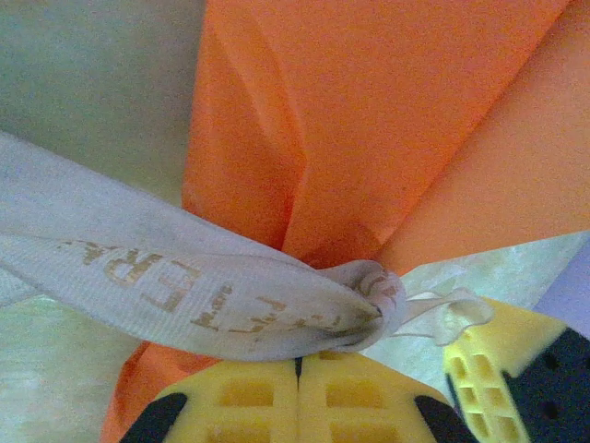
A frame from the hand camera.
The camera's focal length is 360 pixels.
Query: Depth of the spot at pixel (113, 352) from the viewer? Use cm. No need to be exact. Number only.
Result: 13
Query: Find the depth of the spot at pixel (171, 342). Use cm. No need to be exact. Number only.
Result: 7
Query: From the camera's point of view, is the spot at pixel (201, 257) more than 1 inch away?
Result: yes
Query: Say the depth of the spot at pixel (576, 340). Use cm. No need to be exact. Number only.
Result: 14
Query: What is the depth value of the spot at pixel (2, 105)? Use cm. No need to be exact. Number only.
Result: 8
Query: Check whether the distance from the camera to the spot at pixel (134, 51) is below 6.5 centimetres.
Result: no
